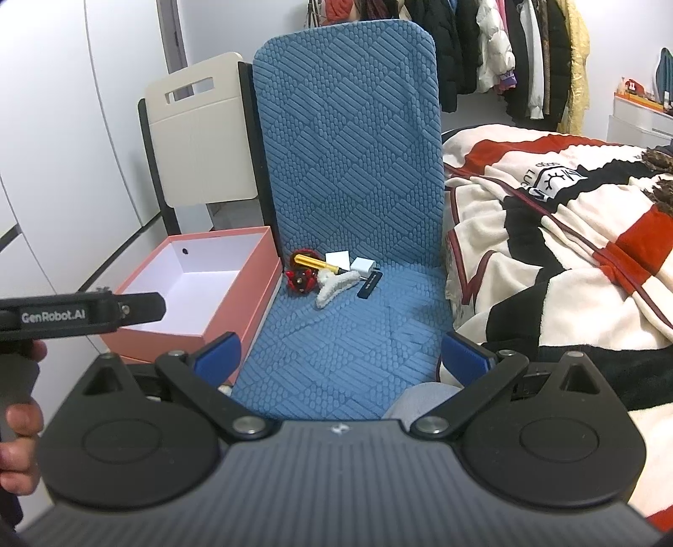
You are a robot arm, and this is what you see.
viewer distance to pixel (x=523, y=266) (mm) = 372
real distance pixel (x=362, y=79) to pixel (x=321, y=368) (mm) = 524
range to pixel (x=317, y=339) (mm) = 595
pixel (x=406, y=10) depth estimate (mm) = 908
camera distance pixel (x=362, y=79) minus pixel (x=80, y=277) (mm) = -137
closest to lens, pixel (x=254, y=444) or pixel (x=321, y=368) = pixel (x=254, y=444)
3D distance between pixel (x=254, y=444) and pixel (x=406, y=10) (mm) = 1418
